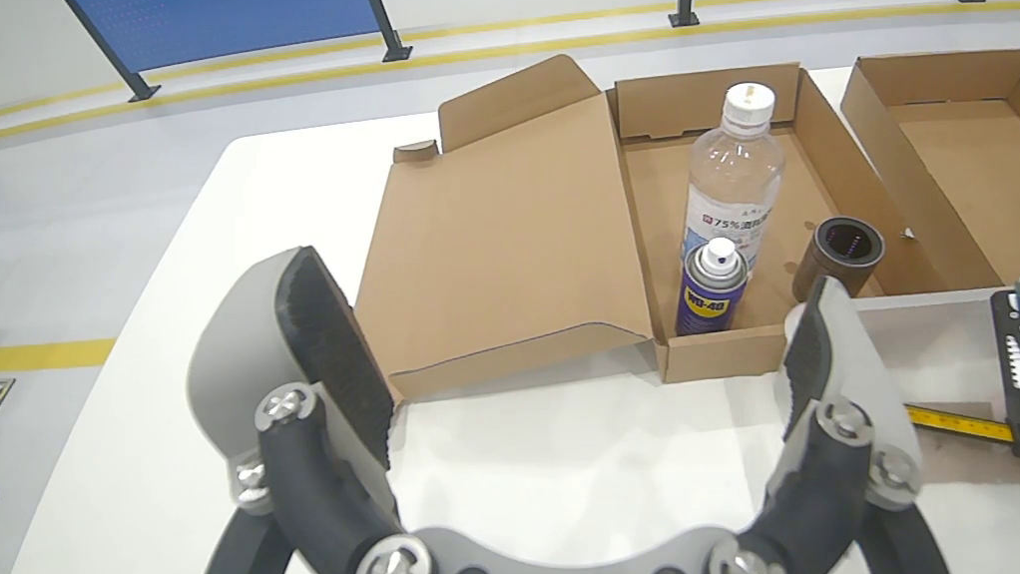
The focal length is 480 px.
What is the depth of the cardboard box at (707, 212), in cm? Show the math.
Real size ≈ 49.0 cm
Endpoints: (374, 233), (890, 202)
Size in the image = √((890 - 374)² + (233 - 202)²) = 517 px
Depth = focal length × real size / size in the image = 480 × 49.0 / 517 = 45.5 cm
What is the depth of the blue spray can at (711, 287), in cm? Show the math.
Real size ≈ 4.1 cm
Endpoints: (682, 283), (743, 292)
Size in the image = √((743 - 682)² + (292 - 283)²) = 62 px
Depth = focal length × real size / size in the image = 480 × 4.1 / 62 = 31.7 cm
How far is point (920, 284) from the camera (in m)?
0.361
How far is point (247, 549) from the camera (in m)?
0.075
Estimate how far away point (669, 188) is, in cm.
50.6
